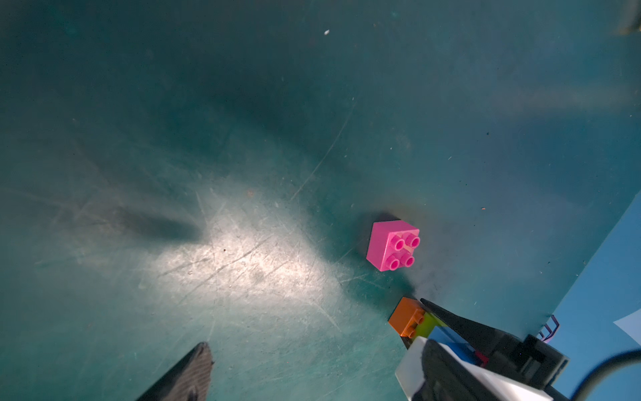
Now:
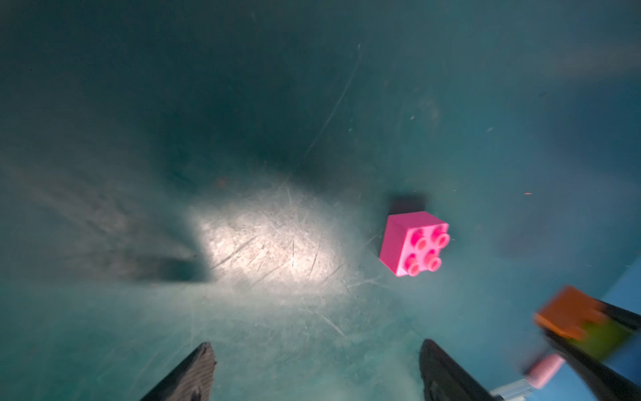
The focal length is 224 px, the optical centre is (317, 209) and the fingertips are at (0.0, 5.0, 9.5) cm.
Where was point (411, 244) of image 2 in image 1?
[391, 245]
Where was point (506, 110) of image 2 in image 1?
[463, 143]
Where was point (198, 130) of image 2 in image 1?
[238, 154]
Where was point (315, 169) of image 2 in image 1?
[319, 185]
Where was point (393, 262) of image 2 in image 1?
[377, 260]
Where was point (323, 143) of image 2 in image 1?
[325, 165]
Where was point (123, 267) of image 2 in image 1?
[170, 257]
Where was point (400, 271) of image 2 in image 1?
[382, 268]
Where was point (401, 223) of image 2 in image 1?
[383, 229]
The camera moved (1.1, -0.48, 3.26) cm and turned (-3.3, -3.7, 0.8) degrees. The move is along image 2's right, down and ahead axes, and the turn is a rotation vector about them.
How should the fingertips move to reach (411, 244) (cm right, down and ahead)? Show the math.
In image 1: (391, 245)
Lens distortion: small
With the camera's turn undone = (391, 245) rotated by (3.3, 3.7, -0.8) degrees = (407, 231)
Parallax in y = 231 - 244 = -13 px
Pixels from centre = 231 - 209 = 22 px
Depth = (focal length × move down - pixels from centre × move ahead) / parallax = (224 × (-0.48) - 22 × 3.26) / (-13) = (-107.52 - 71.72) / (-13) = -179.24 / (-13) = 13.8 cm
Right of the camera ≈ 5.8 cm
Down from the camera ≈ 2.0 cm
From the fingertips = (right, down, depth) - fingertips = (5.8, 2.0, 13.8) - (0.0, 5.0, 9.5) = (5.8, -3.0, 4.3) cm
Would the fingertips close on that exact spot? no
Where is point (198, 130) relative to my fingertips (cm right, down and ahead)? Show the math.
In image 1: (238, 154)
Lens distortion: small
With the camera's turn undone = (238, 154) rotated by (3.3, 3.7, -0.8) degrees = (252, 142)
Parallax in x = 252 - 198 = 54 px
Pixels from centre = 252 - 317 = -65 px
Depth = (focal length × move right - pixels from centre × move ahead) / parallax = (224 × 1.1 - (-65) × 3.26) / 54 = (246.4 - (-211.9)) / 54 = 458.3 / 54 = 8.5 cm
Right of the camera ≈ -4.5 cm
Down from the camera ≈ -2.8 cm
From the fingertips = (right, down, depth) - fingertips = (-4.5, -2.8, 8.5) - (0.0, 5.0, 9.5) = (-4.5, -7.8, -1.0) cm
Would the fingertips close on that exact spot? no
